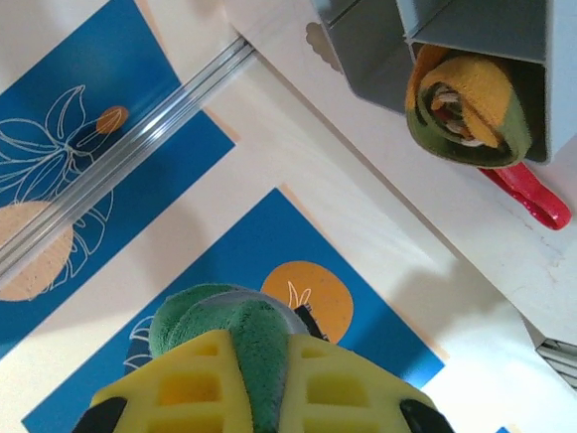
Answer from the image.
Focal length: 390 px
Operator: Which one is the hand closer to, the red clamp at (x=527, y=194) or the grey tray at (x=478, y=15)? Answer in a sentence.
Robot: The grey tray is the nearer one.
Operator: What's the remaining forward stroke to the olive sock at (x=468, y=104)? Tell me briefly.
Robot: 0.114 m more.
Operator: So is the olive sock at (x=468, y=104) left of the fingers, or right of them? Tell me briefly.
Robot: Easy: right.
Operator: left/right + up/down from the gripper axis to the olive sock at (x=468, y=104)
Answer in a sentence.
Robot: Go 0.095 m right and 0.036 m up.
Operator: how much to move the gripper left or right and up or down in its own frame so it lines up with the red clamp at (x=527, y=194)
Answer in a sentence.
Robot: It's 0.225 m right and 0.061 m down in the gripper's frame.
